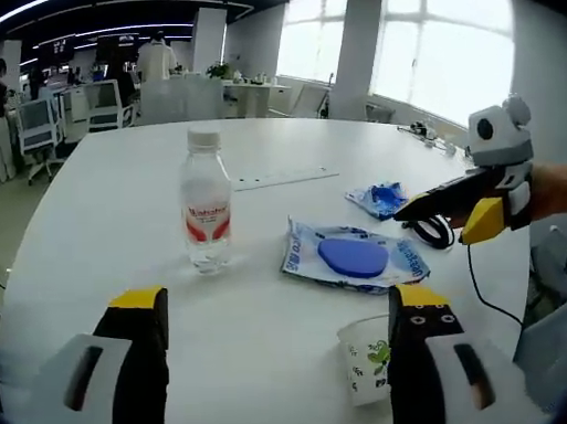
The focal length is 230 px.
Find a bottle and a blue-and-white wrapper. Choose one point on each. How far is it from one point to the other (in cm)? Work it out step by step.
Bottle: at (207, 190), depth ≈ 20.9 cm
Blue-and-white wrapper: at (406, 267), depth ≈ 28.6 cm
Difference across the image ≈ 27.4 cm
Depth difference = 28.6 - 20.9 = 7.7 cm
Straight-line distance = sqrt(difference across the image^2 + depth difference^2) = sqrt(27.4^2 + 7.7^2) = 28.5 cm
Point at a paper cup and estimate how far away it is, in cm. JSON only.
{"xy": [368, 358], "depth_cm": 14.0}
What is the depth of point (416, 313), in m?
0.077
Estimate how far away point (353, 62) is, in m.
2.758
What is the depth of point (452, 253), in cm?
34.0
